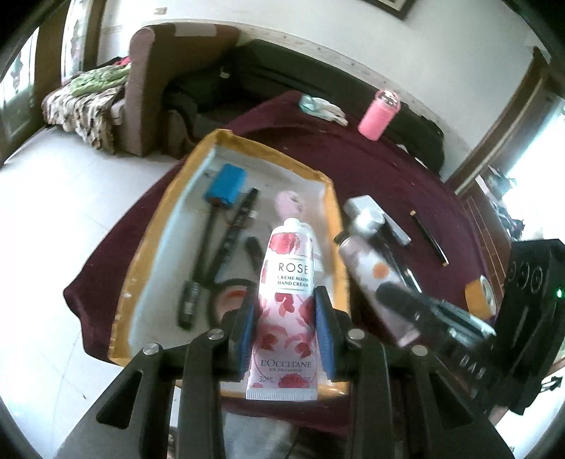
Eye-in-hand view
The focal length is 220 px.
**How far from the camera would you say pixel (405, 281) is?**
It's about 10.9 inches away.

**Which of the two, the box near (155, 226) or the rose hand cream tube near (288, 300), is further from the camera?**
That would be the box.

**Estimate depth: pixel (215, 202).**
It's roughly 9.0 inches from the lens.

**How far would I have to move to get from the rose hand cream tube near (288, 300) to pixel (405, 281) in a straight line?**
Around 9.8 inches, point to point.

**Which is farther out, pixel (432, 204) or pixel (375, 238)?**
That's pixel (432, 204).

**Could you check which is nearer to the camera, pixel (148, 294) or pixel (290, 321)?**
Closer: pixel (290, 321)

